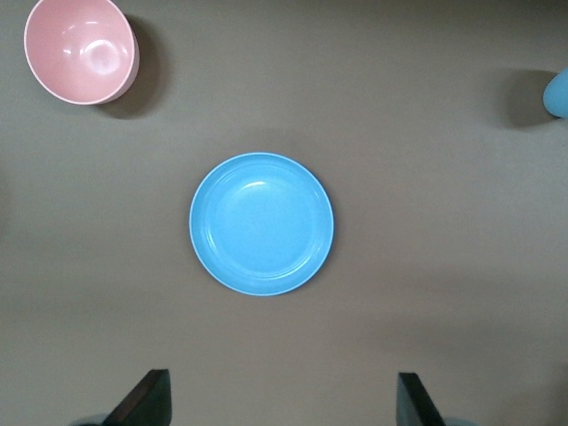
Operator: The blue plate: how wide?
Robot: 7.9 inches.
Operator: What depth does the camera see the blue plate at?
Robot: 21.6 inches.
